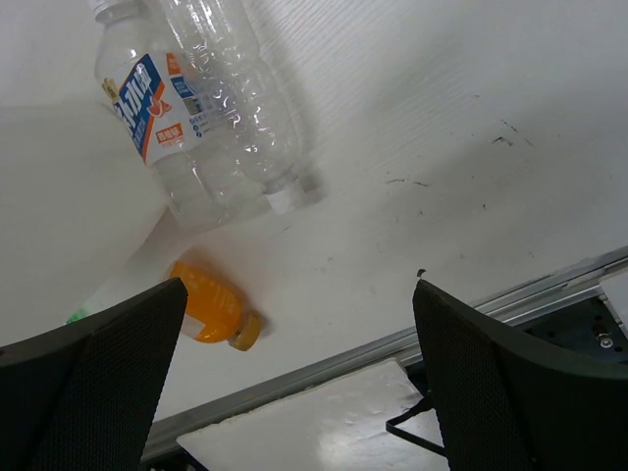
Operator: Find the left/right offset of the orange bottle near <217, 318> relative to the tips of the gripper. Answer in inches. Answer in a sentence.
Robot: The left-right offset of the orange bottle near <217, 318> with respect to the end effector is 3.6 in left.
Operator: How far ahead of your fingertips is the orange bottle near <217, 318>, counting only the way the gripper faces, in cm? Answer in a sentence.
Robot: Moving straight along its axis, the tool tip reaches the level of the orange bottle near <217, 318> after 10.0 cm.
